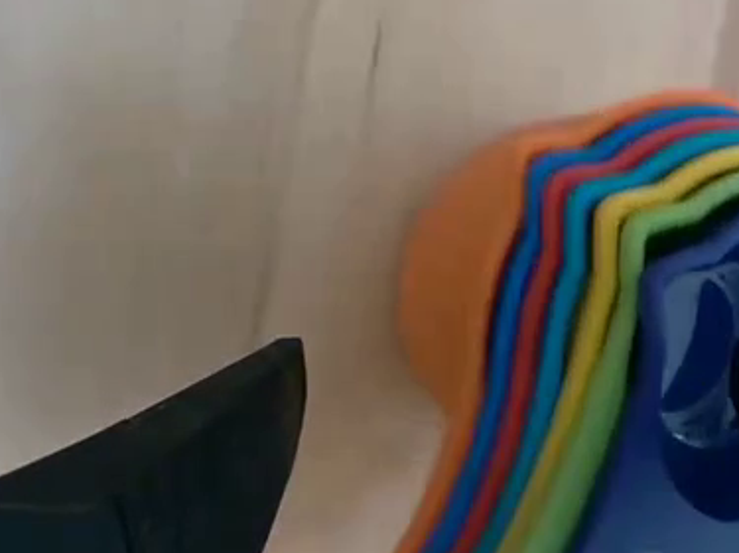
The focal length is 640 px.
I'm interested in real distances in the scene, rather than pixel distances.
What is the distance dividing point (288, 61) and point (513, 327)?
0.253 feet

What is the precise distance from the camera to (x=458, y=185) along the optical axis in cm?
14.9

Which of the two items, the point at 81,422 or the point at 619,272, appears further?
the point at 81,422

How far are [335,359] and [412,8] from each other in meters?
0.08

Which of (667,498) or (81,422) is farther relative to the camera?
(81,422)

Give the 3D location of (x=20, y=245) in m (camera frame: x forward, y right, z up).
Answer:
(0.128, -0.063, 0.006)

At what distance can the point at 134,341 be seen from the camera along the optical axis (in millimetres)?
137

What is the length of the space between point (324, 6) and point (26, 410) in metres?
0.10

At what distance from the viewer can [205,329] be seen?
0.14 m

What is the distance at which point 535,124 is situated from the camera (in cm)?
15.5

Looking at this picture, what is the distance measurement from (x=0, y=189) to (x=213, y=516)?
0.08 metres

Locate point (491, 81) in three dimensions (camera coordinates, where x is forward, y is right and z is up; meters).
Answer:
(0.149, 0.029, 0.047)

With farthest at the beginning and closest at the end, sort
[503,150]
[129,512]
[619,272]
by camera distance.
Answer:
1. [503,150]
2. [619,272]
3. [129,512]

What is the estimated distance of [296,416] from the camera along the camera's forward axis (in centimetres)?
10.4

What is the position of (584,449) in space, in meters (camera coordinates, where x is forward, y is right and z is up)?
(0.088, 0.030, -0.024)

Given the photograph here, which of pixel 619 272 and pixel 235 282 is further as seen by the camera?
pixel 235 282

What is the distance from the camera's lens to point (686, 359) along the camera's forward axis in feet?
0.34

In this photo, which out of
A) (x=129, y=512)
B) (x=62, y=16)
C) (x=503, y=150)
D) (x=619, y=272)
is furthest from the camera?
(x=503, y=150)

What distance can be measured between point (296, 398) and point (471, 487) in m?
0.03

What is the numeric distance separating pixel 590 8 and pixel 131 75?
4.24 inches

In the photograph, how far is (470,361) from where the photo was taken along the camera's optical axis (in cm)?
9.8

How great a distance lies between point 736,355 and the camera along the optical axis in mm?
99

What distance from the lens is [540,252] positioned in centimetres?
9.1
